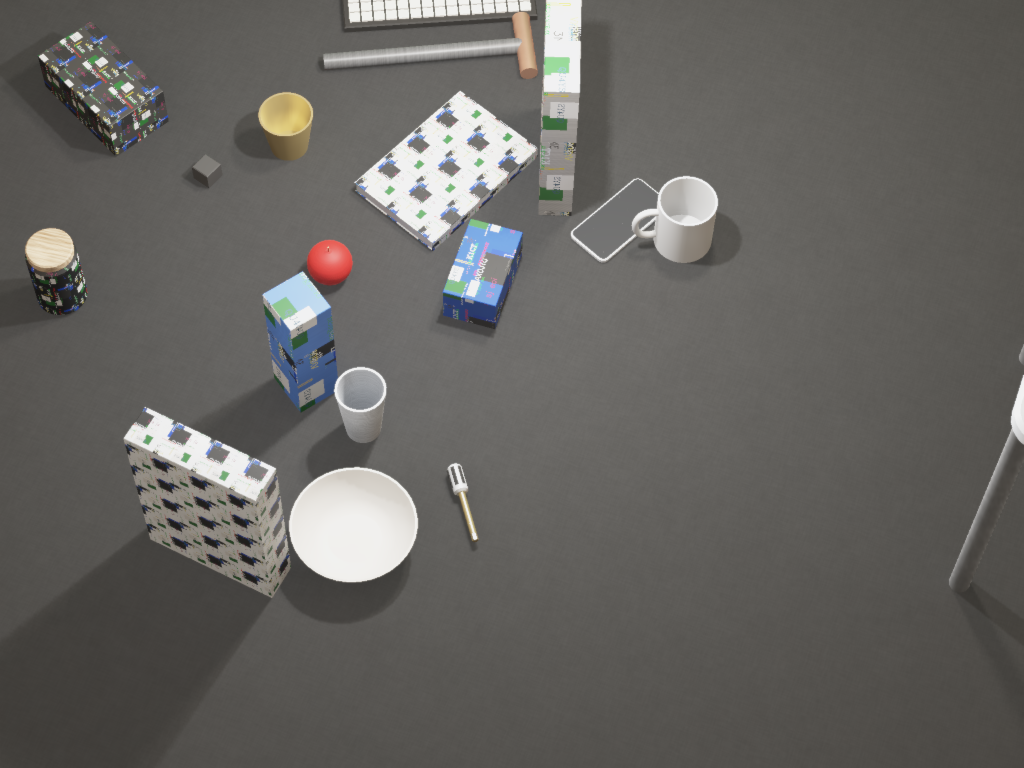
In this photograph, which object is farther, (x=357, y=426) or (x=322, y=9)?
(x=322, y=9)

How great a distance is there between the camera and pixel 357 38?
3588 mm

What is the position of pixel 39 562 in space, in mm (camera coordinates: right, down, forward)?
(-639, 241, 3128)

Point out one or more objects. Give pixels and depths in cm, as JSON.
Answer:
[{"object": "cup", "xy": [361, 403], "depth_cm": 322.9}, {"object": "screwdriver", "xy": [460, 491], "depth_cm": 317.3}]

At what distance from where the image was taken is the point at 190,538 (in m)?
3.072

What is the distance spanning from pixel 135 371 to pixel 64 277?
166 millimetres

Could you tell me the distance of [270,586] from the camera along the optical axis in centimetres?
307.6

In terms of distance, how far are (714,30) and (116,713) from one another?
141.4cm

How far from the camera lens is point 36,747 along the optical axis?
2995 mm

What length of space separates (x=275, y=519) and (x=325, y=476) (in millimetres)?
189

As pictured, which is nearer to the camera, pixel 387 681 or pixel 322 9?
pixel 387 681

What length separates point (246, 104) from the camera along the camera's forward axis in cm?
352.0

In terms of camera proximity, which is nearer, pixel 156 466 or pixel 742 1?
pixel 156 466

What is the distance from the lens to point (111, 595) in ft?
10.187

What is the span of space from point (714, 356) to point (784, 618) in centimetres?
41.6

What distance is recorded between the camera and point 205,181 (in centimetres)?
343.0

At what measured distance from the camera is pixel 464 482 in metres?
3.177

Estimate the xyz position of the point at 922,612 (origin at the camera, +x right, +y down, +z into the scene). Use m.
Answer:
(0.552, 0.307, 3.111)
